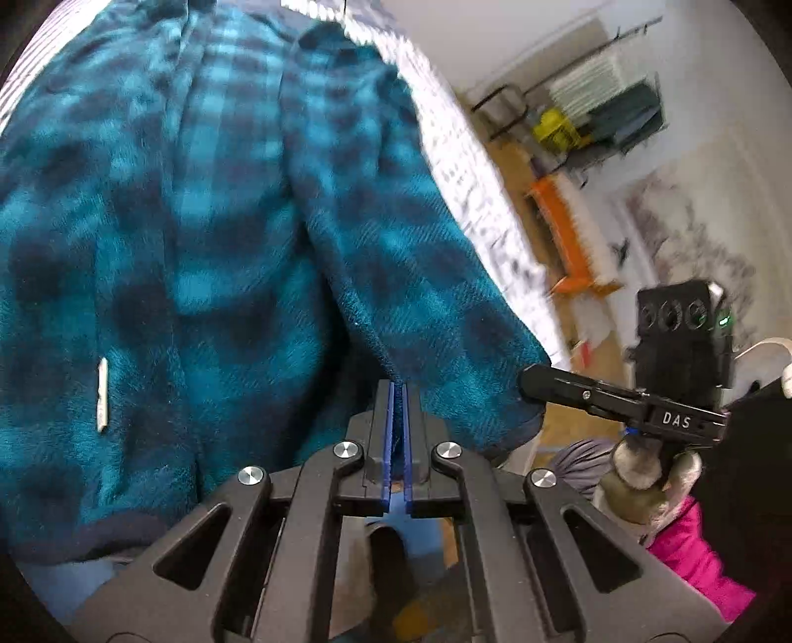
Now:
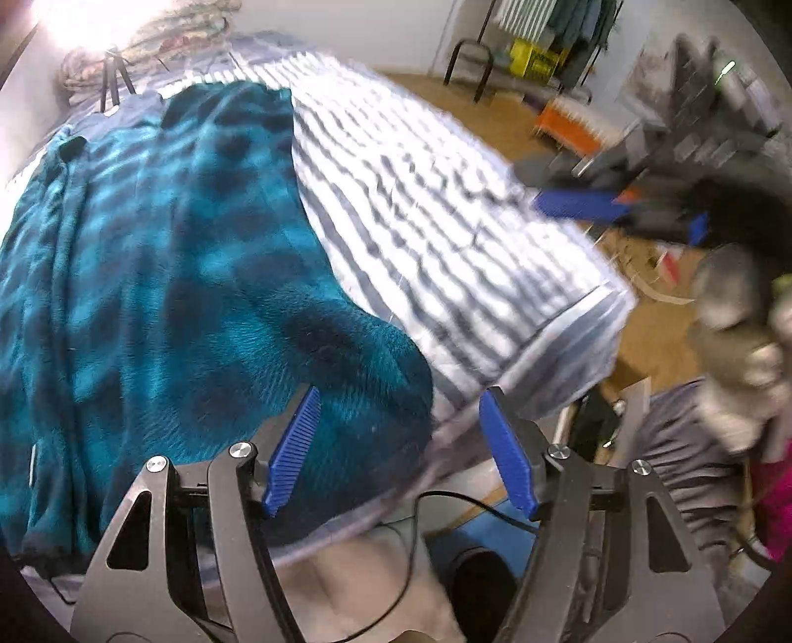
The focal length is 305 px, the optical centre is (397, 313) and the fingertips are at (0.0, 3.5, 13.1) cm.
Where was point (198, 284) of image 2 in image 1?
[384, 258]
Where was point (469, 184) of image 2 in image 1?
[508, 247]
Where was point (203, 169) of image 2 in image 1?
[376, 141]
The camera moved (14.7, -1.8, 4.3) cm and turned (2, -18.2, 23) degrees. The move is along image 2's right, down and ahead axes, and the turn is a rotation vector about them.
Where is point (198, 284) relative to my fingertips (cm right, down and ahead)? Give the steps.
Match in image 1: (384, 258)
Lens distortion: too large to triangulate
Depth ≈ 15.3 cm
Right of the camera ≈ -11.9 cm
Down from the camera ≈ -1.7 cm
Offset = (right, down, depth) − fingertips = (-11.9, -1.7, 15.3) − (0.0, 3.5, 13.1) = (-11.9, -5.2, 2.2) cm
Between the fingers? no
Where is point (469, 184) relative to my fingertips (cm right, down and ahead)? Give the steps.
Match in image 1: (508, 247)
Lens distortion: small
With the camera's turn undone = (508, 247) rotated by (-2, 18.2, -23) degrees = (590, 182)
Disparity in x = 590 − 469 = 121 px
Pixels from centre = 590 − 397 = 193 px
Depth = (focal length × move right − pixels from centre × move ahead) ÷ disparity = (305 × 14.7 − 193 × 4.3) ÷ 121 = (4483.5 − 829.9) ÷ 121 = 3653.6 ÷ 121 = 30.2 cm
Right of the camera ≈ 7.8 cm
Down from the camera ≈ -13.9 cm
Offset = (right, down, depth) − fingertips = (7.8, -13.9, 30.2) − (0.0, 3.5, 13.1) = (7.8, -17.4, 17.1) cm
Between the fingers? no
